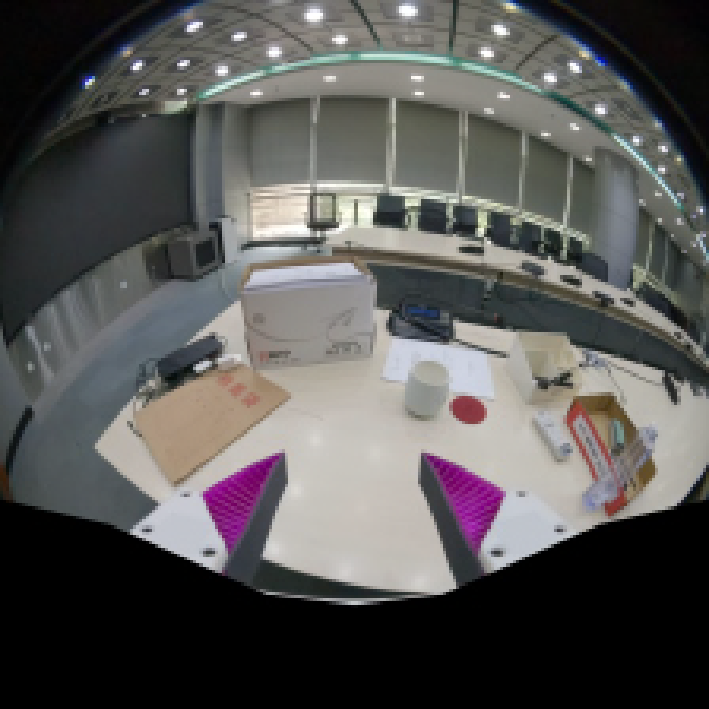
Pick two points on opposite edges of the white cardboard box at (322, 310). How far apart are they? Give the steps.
Physical size ≈ 29.5 cm
Opposite edges: (245, 317), (372, 307)
Size in the image = sqrt((372 - 245)^2 + (317 - 307)^2) = 127 px
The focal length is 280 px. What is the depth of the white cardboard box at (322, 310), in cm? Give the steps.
Depth = focal length * physical size / size in the image = 280 * 29.5 / 127 = 65.0 cm
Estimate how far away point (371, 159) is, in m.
4.088
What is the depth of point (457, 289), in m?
2.166
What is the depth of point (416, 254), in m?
1.786
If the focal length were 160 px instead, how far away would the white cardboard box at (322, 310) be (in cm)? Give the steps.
Depth = focal length * physical size / size in the image = 160 * 29.5 / 127 = 37.2 cm
